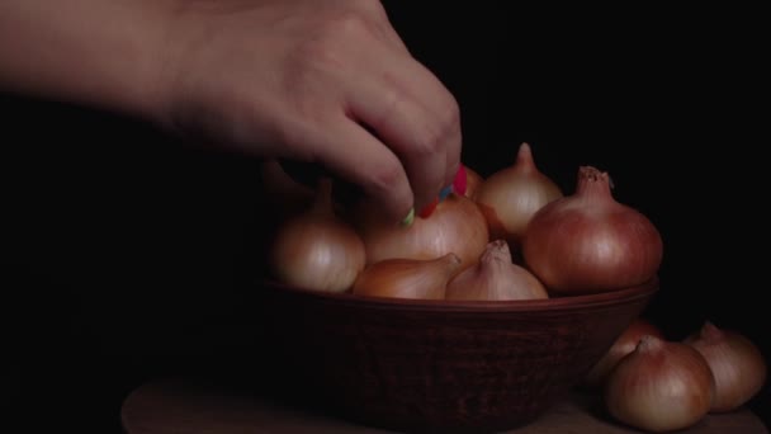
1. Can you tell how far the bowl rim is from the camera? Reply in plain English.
From where the picture was taken, the bowl rim is about 0.733 m away.
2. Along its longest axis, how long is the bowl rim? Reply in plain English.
At full length, the bowl rim measures close to 0.197 m.
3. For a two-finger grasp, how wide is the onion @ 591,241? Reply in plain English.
From the image, the width of the onion @ 591,241 is estimated at 0.073 m.
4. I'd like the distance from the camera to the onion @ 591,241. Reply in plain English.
From the lens, the onion @ 591,241 is about 0.781 m away.
